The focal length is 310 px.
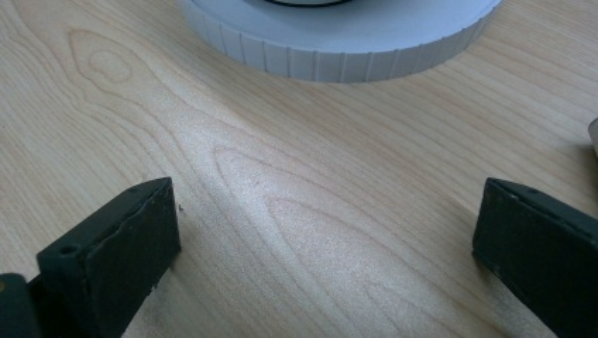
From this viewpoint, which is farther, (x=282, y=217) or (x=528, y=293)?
(x=282, y=217)

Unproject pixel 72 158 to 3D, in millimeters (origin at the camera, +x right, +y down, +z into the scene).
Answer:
(-81, -4, 110)

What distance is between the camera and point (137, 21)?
0.468 ft

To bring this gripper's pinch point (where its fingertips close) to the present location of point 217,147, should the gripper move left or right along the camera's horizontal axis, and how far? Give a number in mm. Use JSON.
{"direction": "left", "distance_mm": 38}

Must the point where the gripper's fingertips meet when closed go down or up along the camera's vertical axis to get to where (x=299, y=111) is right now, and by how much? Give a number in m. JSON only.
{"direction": "up", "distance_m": 0.028}

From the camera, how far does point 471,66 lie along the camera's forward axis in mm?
128

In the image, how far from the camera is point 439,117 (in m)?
0.12

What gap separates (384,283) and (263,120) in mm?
70

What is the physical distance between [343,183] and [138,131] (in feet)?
0.26

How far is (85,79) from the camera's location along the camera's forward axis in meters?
0.13

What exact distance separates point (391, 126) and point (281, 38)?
0.05 m

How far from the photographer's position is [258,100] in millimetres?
121

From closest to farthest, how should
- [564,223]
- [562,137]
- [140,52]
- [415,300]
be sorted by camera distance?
[564,223]
[415,300]
[562,137]
[140,52]

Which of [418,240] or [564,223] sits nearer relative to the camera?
[564,223]

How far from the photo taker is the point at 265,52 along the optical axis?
120mm

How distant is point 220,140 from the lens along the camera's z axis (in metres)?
0.11

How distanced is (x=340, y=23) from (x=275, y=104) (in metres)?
0.04

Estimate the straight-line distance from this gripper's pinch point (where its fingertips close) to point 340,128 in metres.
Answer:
0.02

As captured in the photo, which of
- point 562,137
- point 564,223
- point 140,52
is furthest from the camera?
point 140,52

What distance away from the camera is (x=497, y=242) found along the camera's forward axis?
76 mm

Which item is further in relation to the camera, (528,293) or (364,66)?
(364,66)

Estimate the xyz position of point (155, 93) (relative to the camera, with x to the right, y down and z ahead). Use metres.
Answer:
(-0.057, -0.030, 0.123)

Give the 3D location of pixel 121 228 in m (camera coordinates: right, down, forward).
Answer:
(-0.036, 0.012, 0.061)

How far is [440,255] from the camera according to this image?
0.09 metres

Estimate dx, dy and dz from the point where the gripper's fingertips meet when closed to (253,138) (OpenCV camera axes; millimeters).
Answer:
(-25, -18, 0)

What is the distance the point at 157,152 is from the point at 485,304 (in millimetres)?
116
